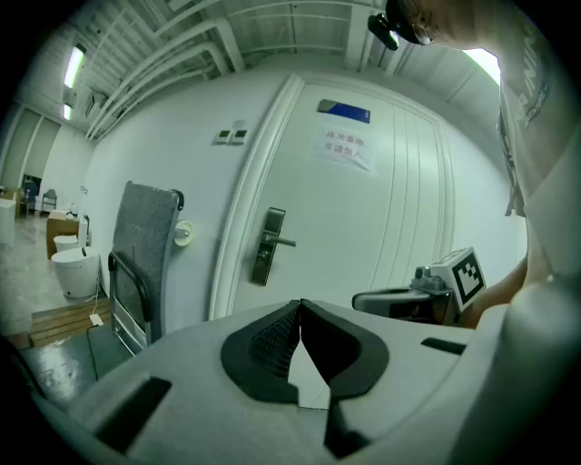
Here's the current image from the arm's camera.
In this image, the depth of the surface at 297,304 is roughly 9.5 cm.
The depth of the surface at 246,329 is 6.2 cm.
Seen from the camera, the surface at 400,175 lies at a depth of 52.6 cm.
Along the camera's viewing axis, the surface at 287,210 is 58.8 cm out.
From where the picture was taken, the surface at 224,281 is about 58.6 cm away.
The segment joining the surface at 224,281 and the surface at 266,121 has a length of 82.5 cm.
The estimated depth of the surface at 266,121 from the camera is 58.3 cm.
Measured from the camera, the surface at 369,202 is 54.7 cm away.
